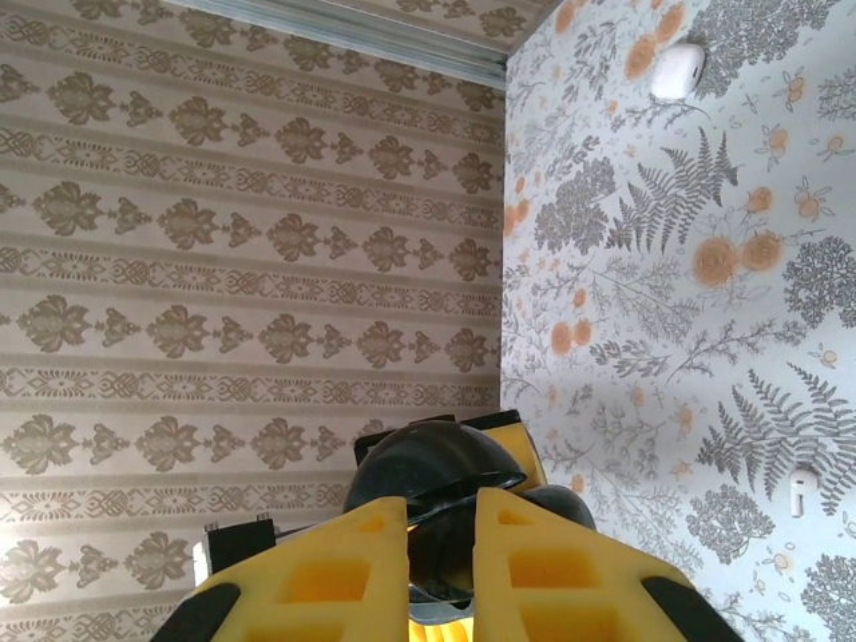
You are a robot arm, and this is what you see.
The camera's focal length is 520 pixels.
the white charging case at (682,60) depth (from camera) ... 445 mm
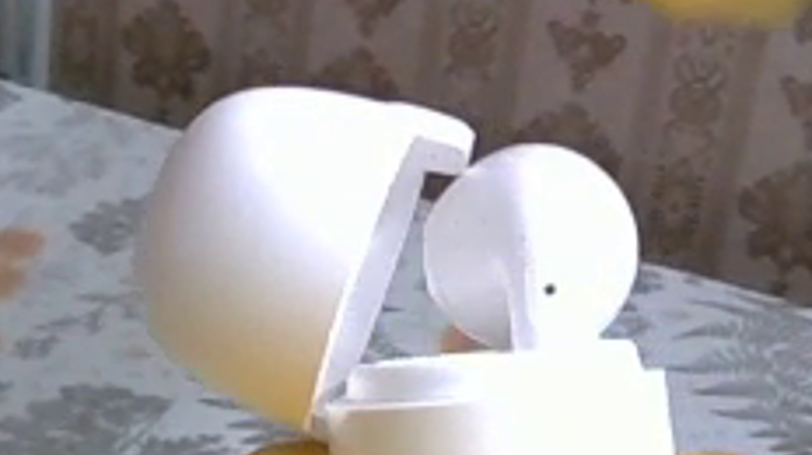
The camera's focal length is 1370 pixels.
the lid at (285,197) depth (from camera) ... 79 mm
